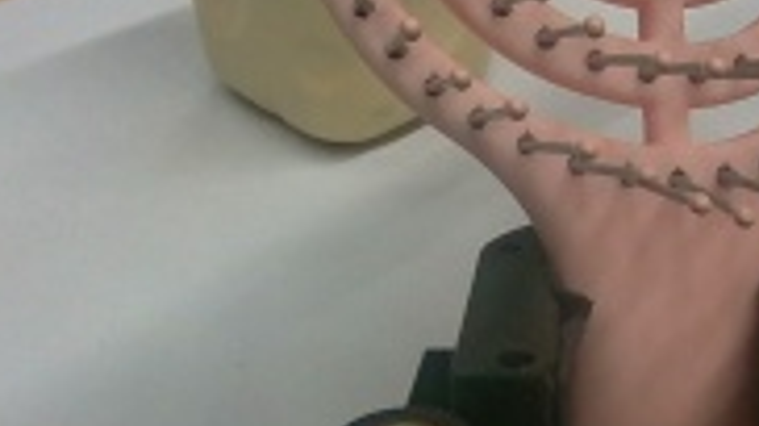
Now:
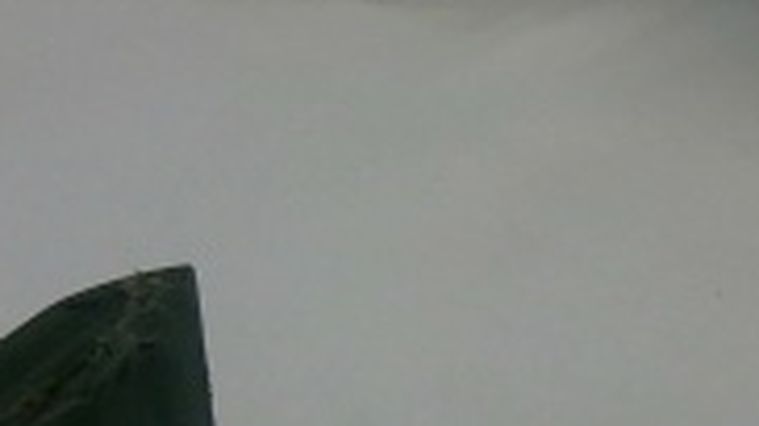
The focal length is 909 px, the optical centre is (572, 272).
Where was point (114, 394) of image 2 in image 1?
on the gripper
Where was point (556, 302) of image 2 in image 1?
out of view
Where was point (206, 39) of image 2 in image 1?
[133, 237]
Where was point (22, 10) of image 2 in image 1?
out of view
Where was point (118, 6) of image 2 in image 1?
[42, 197]
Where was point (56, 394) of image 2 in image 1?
on the gripper
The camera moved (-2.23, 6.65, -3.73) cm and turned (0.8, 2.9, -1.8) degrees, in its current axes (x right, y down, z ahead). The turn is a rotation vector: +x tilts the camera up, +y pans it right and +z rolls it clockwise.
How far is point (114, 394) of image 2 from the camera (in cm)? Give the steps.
In image 1: it moves with the camera, so can't triangulate
Estimated depth: about 7.0 cm
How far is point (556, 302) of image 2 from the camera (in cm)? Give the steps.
In image 1: out of view, so can't triangulate
Estimated depth: about 22.9 cm
